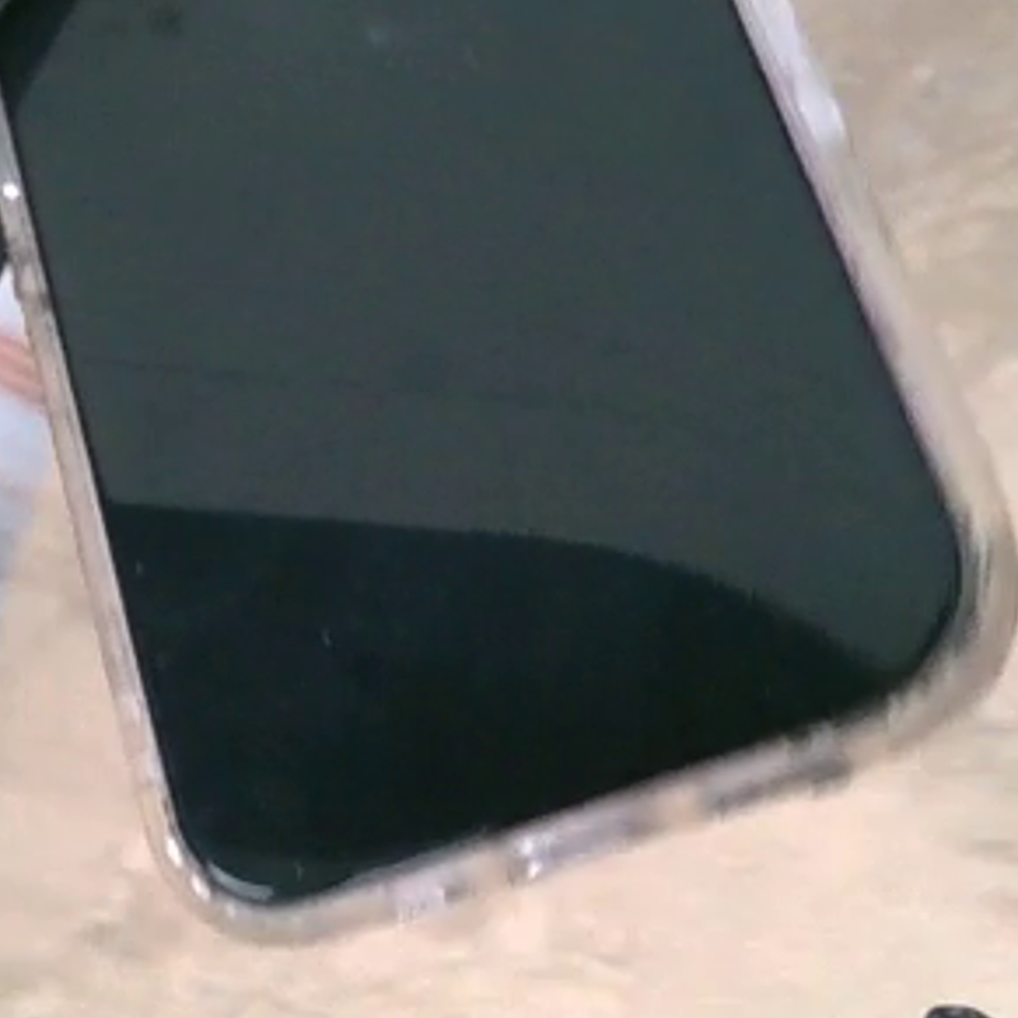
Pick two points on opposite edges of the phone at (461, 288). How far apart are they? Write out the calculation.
Physical size ≈ 7.5 cm
Endpoints: (53, 421), (852, 162)
Size in pixels = √((852 - 53)² + (421 - 162)²) = 840 px
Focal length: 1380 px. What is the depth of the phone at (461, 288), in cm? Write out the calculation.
Depth = focal length · physical size / size in pixels = 1380 · 7.5 / 840 = 12.3 cm
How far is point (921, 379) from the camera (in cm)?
9.8
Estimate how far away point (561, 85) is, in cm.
11.5
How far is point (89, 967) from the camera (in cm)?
52.3
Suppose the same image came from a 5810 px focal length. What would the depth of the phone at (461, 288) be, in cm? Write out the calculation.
Depth = focal length · physical size / size in pixels = 5810 · 7.5 / 840 = 51.9 cm
